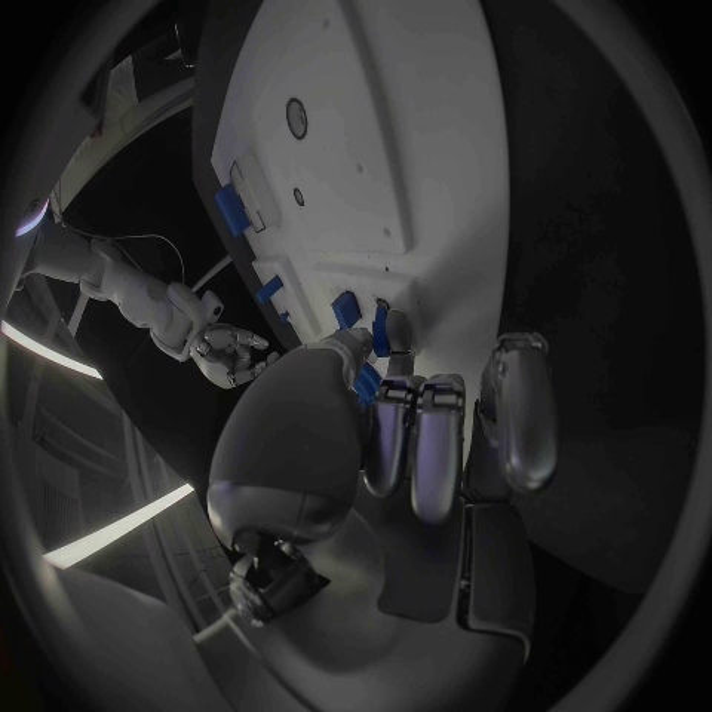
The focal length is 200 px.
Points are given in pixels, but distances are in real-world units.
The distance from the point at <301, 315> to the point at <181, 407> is 52.3 inches.
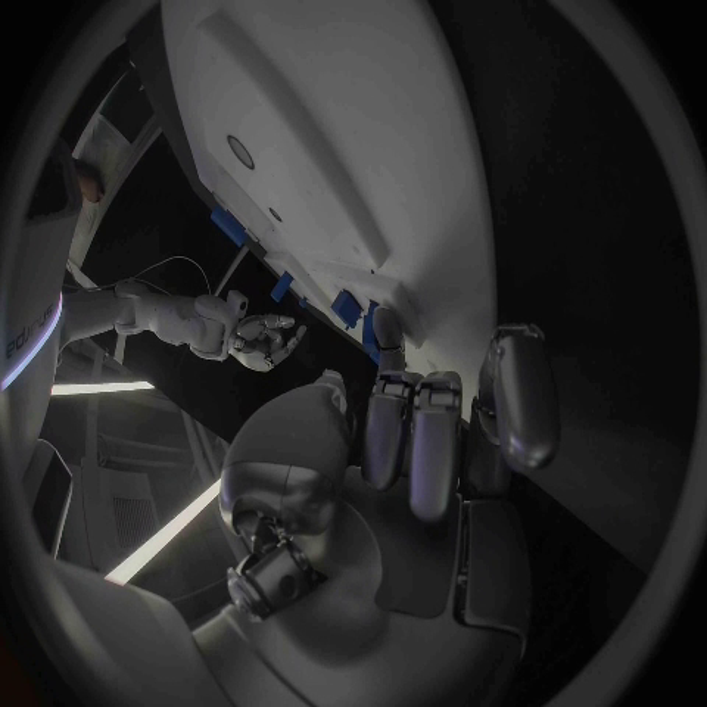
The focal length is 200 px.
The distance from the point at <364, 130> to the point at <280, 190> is 2.6 inches.
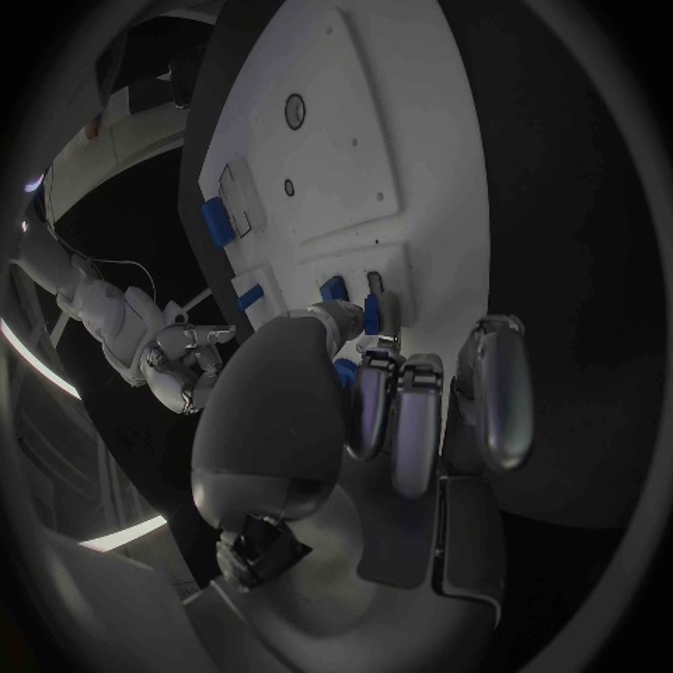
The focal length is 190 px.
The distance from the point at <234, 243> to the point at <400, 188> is 10.7 inches.
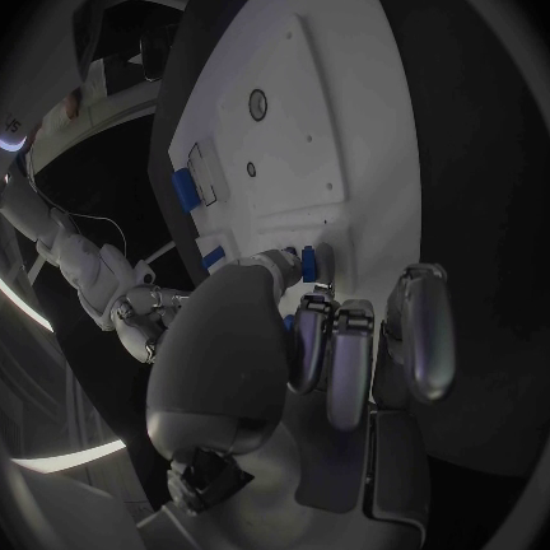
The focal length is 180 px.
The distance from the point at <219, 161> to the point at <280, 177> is 4.3 inches.
